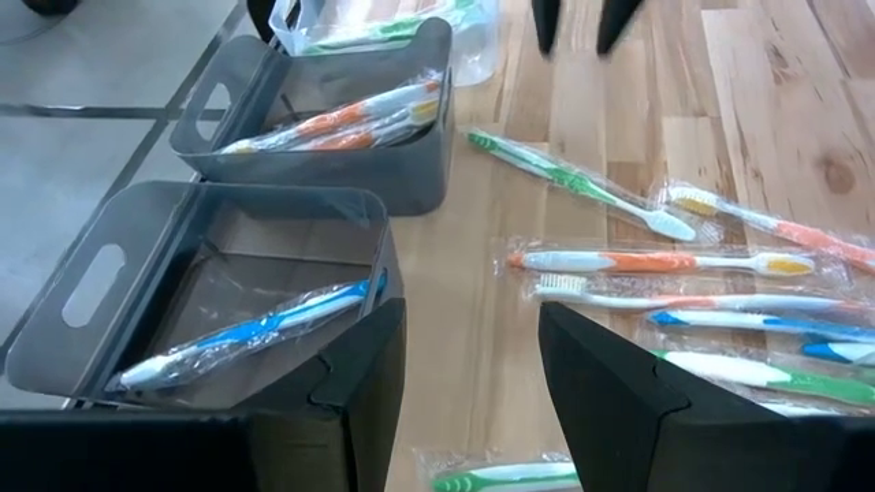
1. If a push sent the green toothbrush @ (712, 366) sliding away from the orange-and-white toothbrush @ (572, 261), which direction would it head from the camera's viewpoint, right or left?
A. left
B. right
B
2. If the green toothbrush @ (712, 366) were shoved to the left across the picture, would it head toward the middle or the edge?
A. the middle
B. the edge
A
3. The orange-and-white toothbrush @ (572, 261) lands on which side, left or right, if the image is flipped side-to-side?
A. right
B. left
B
